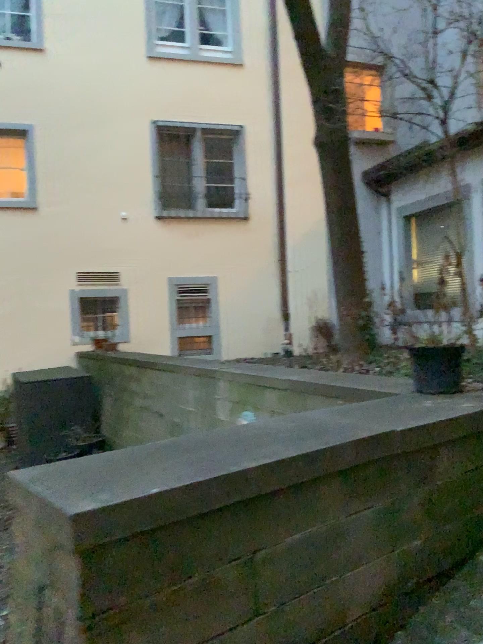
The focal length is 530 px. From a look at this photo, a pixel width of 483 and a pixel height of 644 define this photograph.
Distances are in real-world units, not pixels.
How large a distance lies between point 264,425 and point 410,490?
0.55 meters

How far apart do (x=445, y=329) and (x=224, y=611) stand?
1.76 metres

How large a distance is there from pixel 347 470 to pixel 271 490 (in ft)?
1.02

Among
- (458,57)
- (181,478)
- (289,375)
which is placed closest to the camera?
(181,478)

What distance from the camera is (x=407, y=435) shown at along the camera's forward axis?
5.99ft

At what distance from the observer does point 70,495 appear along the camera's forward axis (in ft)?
3.76

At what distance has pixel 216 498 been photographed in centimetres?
133

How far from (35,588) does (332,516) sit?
83 centimetres

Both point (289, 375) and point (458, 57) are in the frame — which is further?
point (458, 57)

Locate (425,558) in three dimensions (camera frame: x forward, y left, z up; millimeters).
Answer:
(1868, -650, -856)

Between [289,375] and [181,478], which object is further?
[289,375]

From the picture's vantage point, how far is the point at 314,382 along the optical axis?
10.5 ft

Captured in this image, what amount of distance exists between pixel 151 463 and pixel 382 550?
84cm

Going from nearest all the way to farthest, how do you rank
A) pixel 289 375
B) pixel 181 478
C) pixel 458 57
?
1. pixel 181 478
2. pixel 289 375
3. pixel 458 57

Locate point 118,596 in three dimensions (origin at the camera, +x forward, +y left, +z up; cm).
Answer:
(117, 27, -62)

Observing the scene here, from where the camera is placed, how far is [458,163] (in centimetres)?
455

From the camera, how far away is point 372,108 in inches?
178

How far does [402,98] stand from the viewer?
453 cm

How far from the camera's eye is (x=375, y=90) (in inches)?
177

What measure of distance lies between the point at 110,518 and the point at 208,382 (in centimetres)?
316

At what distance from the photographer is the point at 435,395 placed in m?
2.46

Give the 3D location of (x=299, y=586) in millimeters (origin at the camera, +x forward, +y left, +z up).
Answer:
(1490, -165, -761)
